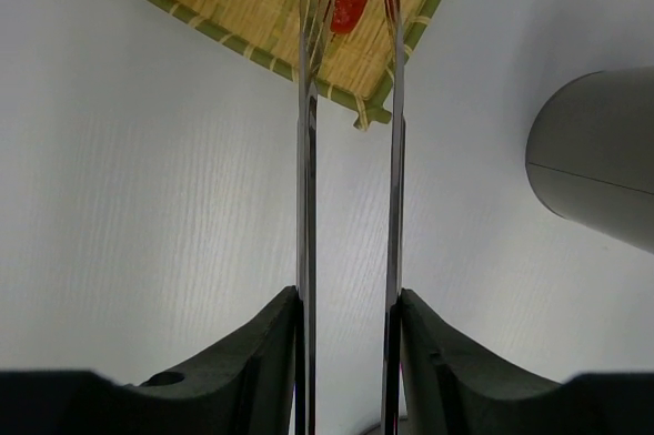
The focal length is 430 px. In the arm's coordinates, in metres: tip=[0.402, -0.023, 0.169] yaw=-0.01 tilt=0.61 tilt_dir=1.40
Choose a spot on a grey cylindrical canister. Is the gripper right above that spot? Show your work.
Grey cylindrical canister: pixel (617, 162)
Where the gripper would land: (329, 212)
Error right in the picture ≈ 0.140 m
Error up in the picture ≈ 0.042 m
Picture right, in the arm's axes = (cos(yaw), sin(yaw)) = (cos(-0.01), sin(-0.01)) = (1.000, -0.010)
Picture up, in the arm's axes = (-sin(yaw), cos(yaw)) = (0.010, 1.000)
Move = error right × picture right + error up × picture up = 0.140 × (1.000, -0.010) + 0.042 × (0.010, 1.000) = (0.140, 0.041) m
Target = tip + move = (0.402, -0.023) + (0.140, 0.041) = (0.542, 0.018) m
Distance to move = √(0.140² + 0.041²) = 0.146 m
Lined up (within 0.02 m)? 0.146 ≥ 0.02, so no
